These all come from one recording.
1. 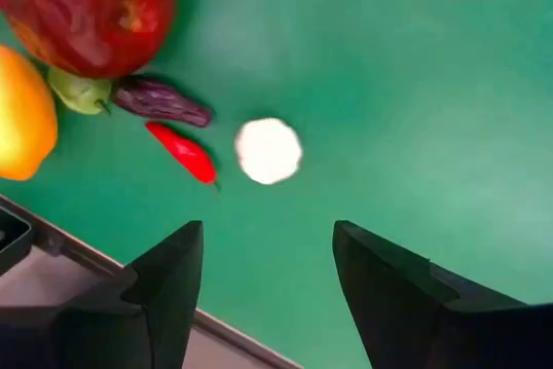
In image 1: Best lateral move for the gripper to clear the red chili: right.
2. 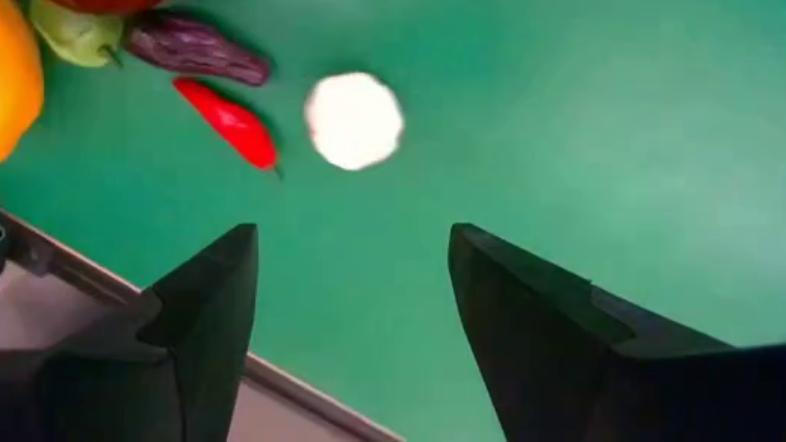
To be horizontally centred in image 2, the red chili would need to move right.
